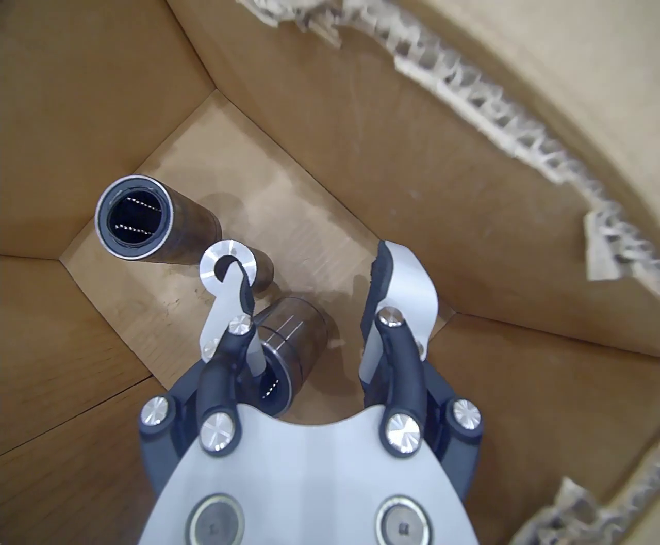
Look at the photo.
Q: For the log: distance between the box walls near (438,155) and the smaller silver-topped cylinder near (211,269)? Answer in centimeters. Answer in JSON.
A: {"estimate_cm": 13.9}
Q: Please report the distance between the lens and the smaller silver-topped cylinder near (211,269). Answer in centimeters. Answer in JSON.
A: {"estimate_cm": 15.6}
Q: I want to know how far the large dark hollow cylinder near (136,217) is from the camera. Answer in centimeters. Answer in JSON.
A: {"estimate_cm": 15.8}
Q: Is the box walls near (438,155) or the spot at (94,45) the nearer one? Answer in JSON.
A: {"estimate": "box walls near (438,155)"}
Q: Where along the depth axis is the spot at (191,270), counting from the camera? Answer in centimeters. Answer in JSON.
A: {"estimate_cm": 20.9}
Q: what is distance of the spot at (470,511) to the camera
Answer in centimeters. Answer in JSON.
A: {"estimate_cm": 7.5}
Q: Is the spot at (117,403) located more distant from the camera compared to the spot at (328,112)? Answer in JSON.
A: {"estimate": true}
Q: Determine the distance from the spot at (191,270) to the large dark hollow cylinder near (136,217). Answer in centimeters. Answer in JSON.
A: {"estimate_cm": 6.3}
